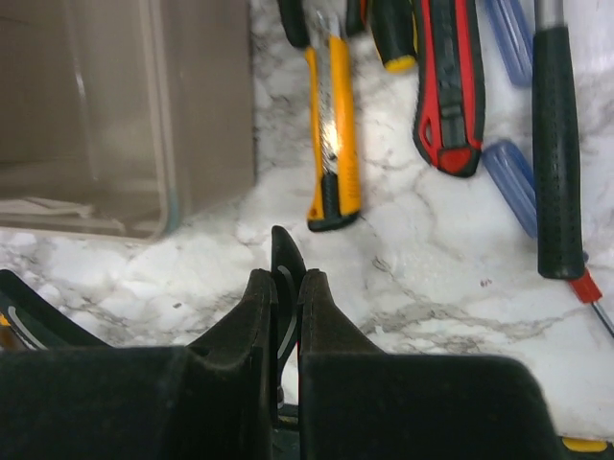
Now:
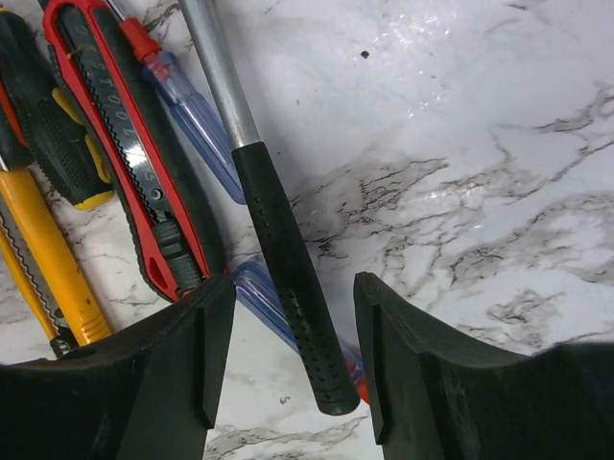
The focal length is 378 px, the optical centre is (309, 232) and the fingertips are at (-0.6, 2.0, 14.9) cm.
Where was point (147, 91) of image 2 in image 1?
out of view
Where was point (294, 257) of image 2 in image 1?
[568, 124]
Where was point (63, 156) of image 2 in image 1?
[397, 22]
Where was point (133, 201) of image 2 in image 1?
[431, 68]
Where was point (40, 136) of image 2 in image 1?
[387, 5]
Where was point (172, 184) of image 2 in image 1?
[469, 58]
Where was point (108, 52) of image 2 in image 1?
out of view
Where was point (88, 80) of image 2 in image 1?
out of view
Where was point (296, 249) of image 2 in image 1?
[571, 118]
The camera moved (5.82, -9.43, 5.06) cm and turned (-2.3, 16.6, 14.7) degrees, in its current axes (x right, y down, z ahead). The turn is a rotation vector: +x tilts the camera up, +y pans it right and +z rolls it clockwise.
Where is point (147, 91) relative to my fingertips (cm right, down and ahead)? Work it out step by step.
Same point in image 1: out of view, so can't triangulate
Estimated depth ~ 15.4 cm
Right of the camera = (x - centre x) * depth / focal length = (147 - 309) * 15.4 / 378 = -6.6 cm
Down from the camera = (y - centre y) * depth / focal length = (91 - 232) * 15.4 / 378 = -5.7 cm
From the fingertips = (right, down, depth) - fingertips = (-6.6, -5.7, 15.4) - (-0.6, 2.0, 14.9) = (-6.0, -7.7, 0.5) cm
Between the fingers? no
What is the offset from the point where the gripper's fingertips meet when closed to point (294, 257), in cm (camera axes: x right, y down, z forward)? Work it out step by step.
Same point in image 1: (568, 124)
Lens distortion: small
Without the rotation = (568, 124) rotated by (2.3, -16.6, -14.7) degrees = (402, 80)
Shift in y = 80 - 257 = -177 px
Pixels from centre = 80 - 232 = -152 px
Depth = (focal length * move down - pixels from centre * move ahead) / shift = (378 * (-9.43) - (-152) * 5.06) / (-177) = (-3564.54 - (-769.12)) / (-177) = -2795.42 / (-177) = 15.8 cm
Right of the camera = (x - centre x) * depth / focal length = (294 - 309) * 15.8 / 378 = -0.6 cm
Down from the camera = (y - centre y) * depth / focal length = (257 - 232) * 15.8 / 378 = 1.0 cm
From the fingertips = (right, down, depth) - fingertips = (-0.6, 1.0, 15.8) - (-0.6, 2.0, 14.9) = (0.0, -1.0, 0.9) cm
Between the fingers? maybe
